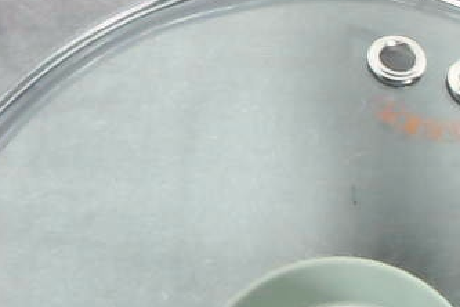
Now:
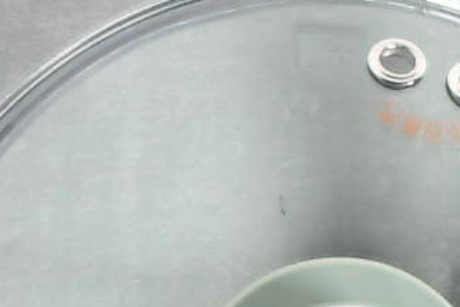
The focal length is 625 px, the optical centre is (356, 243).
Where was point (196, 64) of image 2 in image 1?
[276, 50]
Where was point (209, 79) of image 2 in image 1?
[287, 65]
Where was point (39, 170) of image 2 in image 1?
[119, 146]
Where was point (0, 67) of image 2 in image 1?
hidden
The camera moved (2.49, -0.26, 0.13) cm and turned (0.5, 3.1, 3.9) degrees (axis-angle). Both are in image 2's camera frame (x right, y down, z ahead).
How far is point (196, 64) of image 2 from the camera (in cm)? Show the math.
Same point in image 1: (276, 50)
Lens distortion: small
Corrected for the turn = (276, 50) rotated by (-0.5, -3.1, -3.9) degrees = (229, 61)
Shift in x = 229 − 196 = 33 px
Pixels from centre = 229 − 356 = -127 px
Depth = (focal length × move right − pixels from centre × move ahead) ÷ shift = (625 × 2.49 − (-127) × 0.13) ÷ 33 = (1556.25 − (-16.51)) ÷ 33 = 1572.76 ÷ 33 = 47.7 cm
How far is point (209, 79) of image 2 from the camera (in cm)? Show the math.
Same point in image 1: (287, 65)
Lens distortion: small
Corrected for the turn = (287, 65) rotated by (-0.5, -3.1, -3.9) degrees = (241, 76)
Shift in x = 241 − 209 = 32 px
Pixels from centre = 241 − 356 = -115 px
Depth = (focal length × move right − pixels from centre × move ahead) ÷ shift = (625 × 2.49 − (-115) × 0.13) ÷ 32 = (1556.25 − (-14.95)) ÷ 32 = 1571.2 ÷ 32 = 49.1 cm
